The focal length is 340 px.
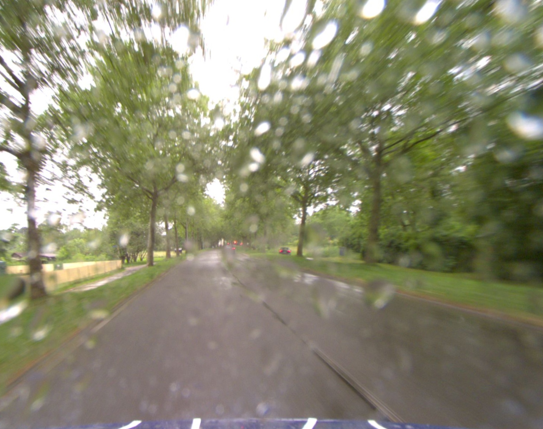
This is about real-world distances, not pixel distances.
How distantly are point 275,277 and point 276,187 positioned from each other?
1903 cm

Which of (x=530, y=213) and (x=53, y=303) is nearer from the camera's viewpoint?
(x=53, y=303)

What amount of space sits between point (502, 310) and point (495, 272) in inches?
727

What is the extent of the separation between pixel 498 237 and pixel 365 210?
70.8 ft

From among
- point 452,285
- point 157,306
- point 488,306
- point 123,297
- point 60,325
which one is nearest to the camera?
point 60,325

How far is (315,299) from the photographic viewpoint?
963cm

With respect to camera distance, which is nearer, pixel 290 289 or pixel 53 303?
pixel 53 303

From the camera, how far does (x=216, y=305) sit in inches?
344

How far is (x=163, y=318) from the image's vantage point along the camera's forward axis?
24.3 feet

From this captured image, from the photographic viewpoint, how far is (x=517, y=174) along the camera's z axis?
2204 centimetres

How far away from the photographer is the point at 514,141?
53.7 feet

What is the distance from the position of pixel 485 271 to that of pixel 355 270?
50.8 feet

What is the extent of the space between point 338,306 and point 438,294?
2.42 meters

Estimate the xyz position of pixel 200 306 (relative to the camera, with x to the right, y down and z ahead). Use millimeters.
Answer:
(-1903, 2391, 8528)

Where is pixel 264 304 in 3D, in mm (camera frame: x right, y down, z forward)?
(-265, 2335, 8852)

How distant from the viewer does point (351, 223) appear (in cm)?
4871

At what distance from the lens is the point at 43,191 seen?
41.2 ft

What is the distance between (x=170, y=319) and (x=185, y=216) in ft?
184

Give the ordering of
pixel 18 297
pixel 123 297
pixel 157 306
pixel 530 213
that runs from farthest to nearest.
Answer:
1. pixel 530 213
2. pixel 18 297
3. pixel 123 297
4. pixel 157 306

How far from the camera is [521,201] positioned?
21499mm

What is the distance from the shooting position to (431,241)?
3052cm

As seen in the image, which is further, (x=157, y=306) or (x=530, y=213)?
(x=530, y=213)

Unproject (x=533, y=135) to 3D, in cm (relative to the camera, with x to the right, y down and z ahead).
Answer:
(1237, -374, 2068)
